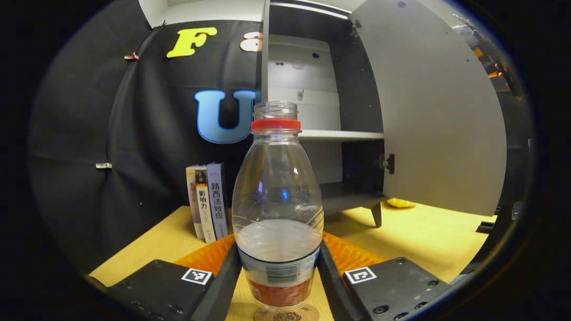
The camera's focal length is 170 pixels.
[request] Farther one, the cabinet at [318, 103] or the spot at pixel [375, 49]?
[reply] cabinet at [318, 103]
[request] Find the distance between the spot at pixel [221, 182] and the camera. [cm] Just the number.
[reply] 41.6
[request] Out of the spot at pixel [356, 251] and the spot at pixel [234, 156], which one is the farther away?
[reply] spot at pixel [234, 156]
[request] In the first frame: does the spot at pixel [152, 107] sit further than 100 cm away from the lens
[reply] No
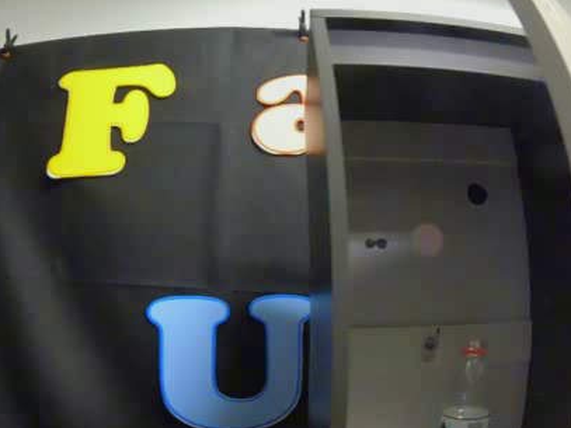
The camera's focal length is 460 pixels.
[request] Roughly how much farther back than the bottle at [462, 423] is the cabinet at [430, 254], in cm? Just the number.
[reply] 22.8
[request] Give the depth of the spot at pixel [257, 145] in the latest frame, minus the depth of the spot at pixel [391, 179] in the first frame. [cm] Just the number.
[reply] 53.2
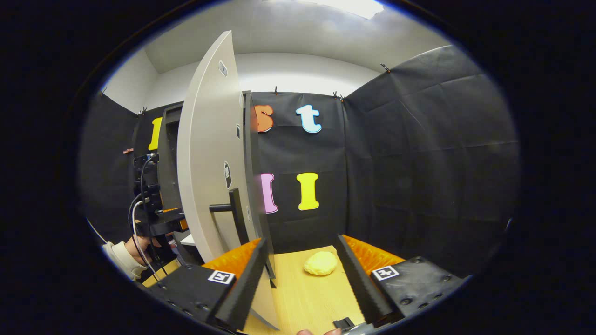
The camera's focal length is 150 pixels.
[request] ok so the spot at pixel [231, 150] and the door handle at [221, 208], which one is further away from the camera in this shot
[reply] spot at pixel [231, 150]
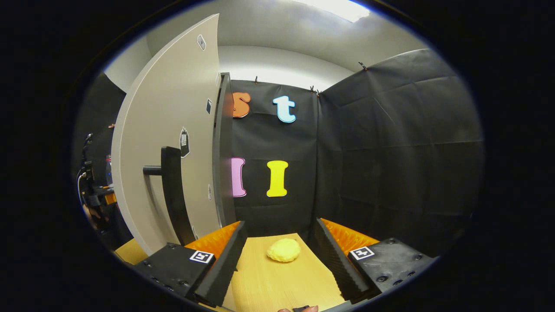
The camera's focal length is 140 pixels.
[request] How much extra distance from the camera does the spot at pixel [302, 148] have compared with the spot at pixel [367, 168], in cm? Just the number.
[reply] 31.5
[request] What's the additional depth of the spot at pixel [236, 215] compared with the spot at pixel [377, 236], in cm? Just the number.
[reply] 30.8
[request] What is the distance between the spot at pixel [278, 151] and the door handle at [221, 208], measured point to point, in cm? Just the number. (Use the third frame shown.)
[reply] 63.9
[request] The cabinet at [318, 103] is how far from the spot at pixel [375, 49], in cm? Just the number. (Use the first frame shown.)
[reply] 36.4
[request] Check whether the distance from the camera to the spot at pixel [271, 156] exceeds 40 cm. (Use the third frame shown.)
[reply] Yes
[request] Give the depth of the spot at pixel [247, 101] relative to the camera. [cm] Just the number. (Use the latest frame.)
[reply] 69.1
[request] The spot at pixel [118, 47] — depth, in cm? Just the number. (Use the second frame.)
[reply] 99.8
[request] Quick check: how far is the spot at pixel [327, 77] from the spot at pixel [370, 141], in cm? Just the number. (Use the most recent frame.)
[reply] 92.8
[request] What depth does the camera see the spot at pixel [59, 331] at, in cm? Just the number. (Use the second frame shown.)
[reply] 79.5
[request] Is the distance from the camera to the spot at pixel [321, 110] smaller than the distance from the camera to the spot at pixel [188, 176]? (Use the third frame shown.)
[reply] No
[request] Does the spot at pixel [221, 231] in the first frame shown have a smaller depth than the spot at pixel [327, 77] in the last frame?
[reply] Yes
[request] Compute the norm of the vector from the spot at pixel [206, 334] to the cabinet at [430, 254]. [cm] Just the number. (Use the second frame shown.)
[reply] 44.3
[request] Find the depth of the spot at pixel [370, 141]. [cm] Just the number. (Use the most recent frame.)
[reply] 43.4
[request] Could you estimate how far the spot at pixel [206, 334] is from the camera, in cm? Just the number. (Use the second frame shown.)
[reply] 81.3
